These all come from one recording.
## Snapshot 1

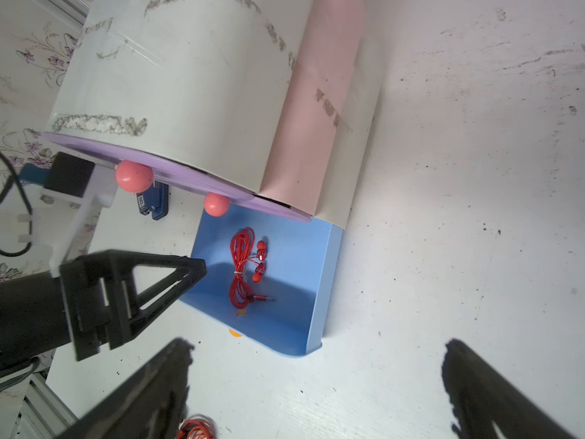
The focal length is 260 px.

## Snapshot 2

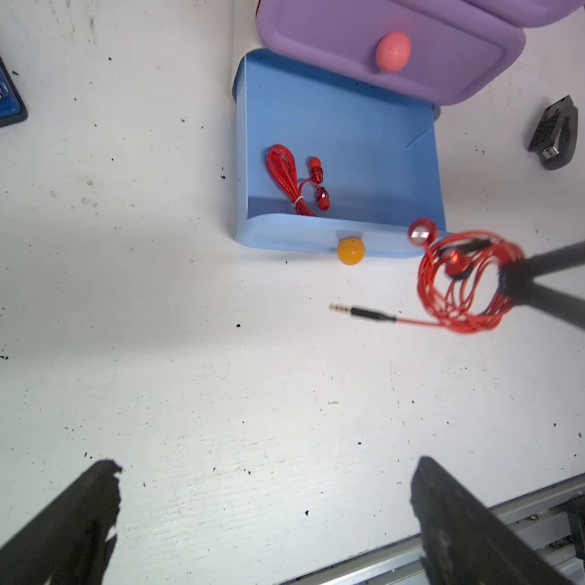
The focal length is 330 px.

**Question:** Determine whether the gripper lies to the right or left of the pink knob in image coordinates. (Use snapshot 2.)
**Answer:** Left

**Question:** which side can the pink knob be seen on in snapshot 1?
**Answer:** Left

